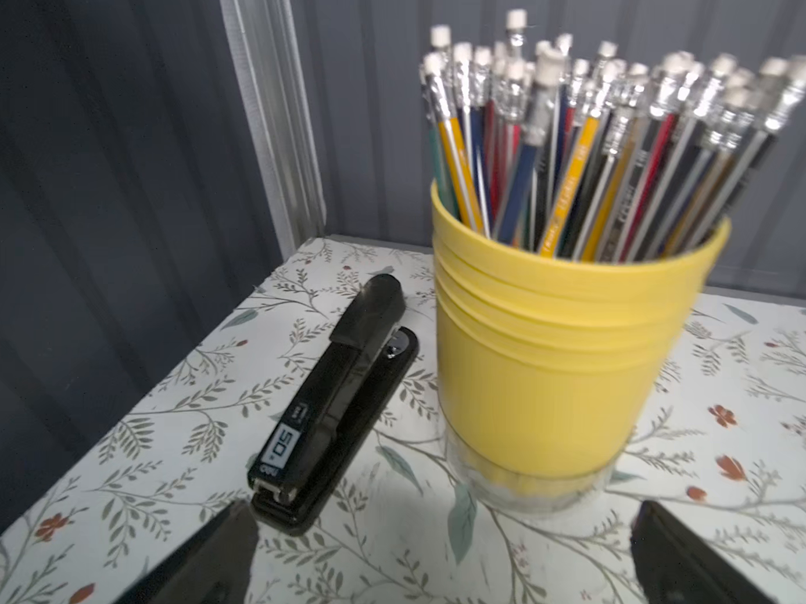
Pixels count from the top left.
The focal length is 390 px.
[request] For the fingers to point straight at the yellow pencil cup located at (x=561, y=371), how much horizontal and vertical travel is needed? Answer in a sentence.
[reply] For the TCP to aim directly at the yellow pencil cup located at (x=561, y=371), the required in-plane correction is 0.04 m right and 0.00 m up.
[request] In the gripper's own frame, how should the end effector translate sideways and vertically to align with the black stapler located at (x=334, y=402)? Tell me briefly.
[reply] It's 0.06 m left and 0.06 m down.
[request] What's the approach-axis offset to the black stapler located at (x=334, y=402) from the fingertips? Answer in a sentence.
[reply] Along the gripper's pointing direction, the black stapler located at (x=334, y=402) lies ahead of the fingertips by 0.11 m.
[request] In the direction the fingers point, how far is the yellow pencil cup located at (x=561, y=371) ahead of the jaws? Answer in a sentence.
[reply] The forward distance from the fingertips along the tool axis to the yellow pencil cup located at (x=561, y=371) is 0.05 m.
